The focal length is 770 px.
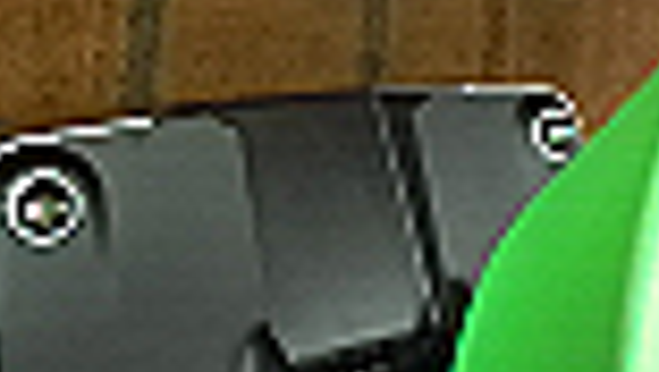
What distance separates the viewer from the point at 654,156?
0.114 m

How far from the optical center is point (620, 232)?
0.383 ft

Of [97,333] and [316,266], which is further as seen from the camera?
[316,266]

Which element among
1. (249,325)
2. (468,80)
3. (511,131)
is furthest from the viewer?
(468,80)

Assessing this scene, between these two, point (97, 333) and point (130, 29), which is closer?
point (97, 333)

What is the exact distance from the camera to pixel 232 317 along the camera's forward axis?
645mm

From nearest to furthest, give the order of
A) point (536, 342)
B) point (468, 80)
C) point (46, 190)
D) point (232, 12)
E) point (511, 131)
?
point (536, 342) < point (46, 190) < point (511, 131) < point (232, 12) < point (468, 80)

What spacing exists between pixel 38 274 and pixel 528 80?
2.833 feet

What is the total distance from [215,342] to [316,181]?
0.185m

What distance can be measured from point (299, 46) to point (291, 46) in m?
0.013

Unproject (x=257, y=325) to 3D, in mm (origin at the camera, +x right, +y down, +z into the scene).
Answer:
(-60, 115, 653)

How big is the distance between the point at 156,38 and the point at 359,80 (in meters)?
0.291

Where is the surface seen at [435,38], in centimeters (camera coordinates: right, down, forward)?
(15.7, -22.1, 112.4)

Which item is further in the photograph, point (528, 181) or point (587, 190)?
point (528, 181)

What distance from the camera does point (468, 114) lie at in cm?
79.8

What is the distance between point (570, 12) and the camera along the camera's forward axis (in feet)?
4.145

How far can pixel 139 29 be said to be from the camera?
0.909 m

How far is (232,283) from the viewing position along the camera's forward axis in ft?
2.127

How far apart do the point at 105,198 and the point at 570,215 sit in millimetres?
524

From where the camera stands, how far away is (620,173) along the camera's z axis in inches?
4.88

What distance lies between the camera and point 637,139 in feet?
0.409

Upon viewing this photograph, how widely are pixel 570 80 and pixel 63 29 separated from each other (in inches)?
31.93

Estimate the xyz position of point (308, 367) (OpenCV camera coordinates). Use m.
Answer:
(-0.019, 0.161, 0.701)
